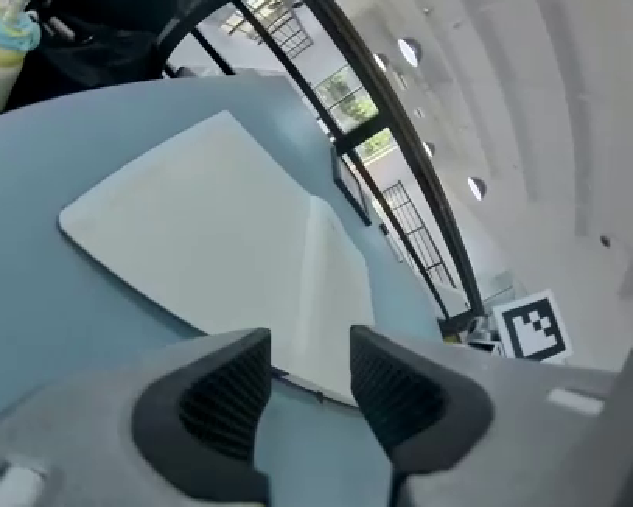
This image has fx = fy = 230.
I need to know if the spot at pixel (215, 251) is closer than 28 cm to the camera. yes
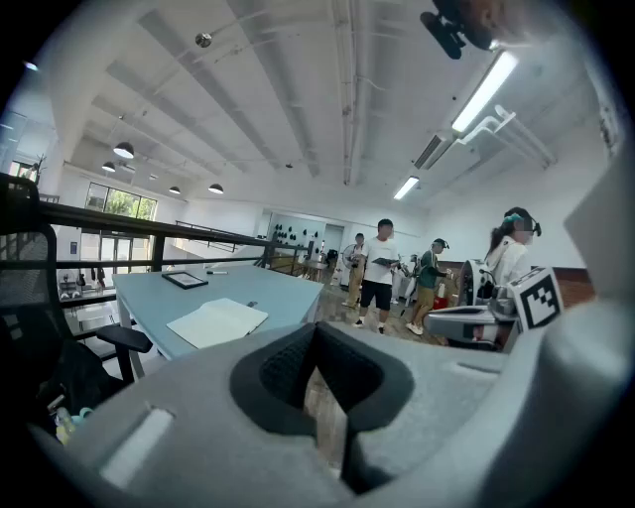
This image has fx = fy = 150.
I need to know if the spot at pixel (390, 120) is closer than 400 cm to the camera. yes
